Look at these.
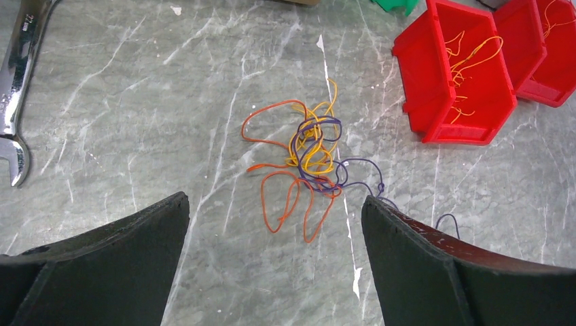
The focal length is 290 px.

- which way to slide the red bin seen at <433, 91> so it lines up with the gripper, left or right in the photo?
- Left
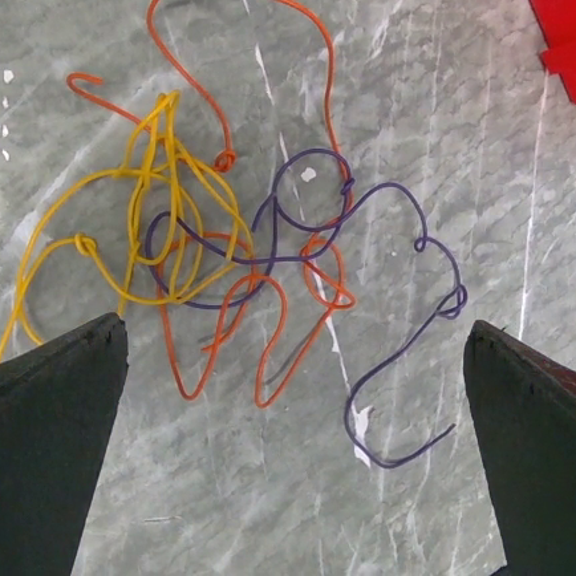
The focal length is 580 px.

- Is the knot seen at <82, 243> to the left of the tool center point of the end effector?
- Yes
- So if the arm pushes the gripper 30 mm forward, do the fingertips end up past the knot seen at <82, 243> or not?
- No
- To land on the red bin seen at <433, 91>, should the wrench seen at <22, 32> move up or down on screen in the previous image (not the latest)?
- Down
